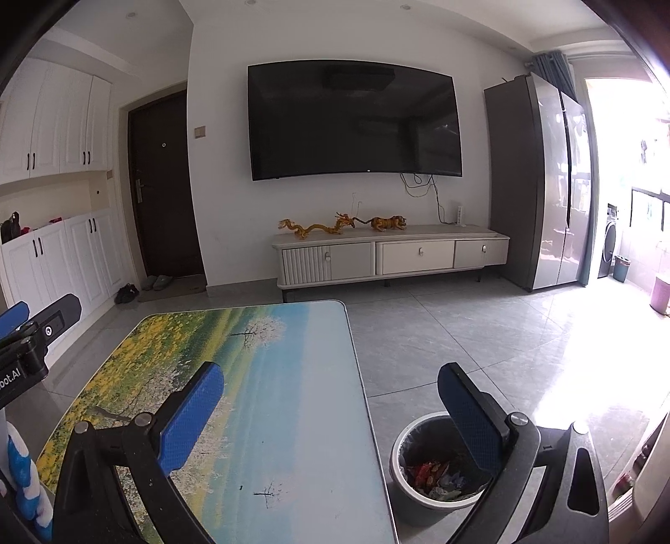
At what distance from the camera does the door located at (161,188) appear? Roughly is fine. roughly 201 cm
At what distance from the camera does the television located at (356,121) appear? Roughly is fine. roughly 147 cm
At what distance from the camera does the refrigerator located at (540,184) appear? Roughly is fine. roughly 127 cm
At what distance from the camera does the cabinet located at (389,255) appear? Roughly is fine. roughly 164 cm
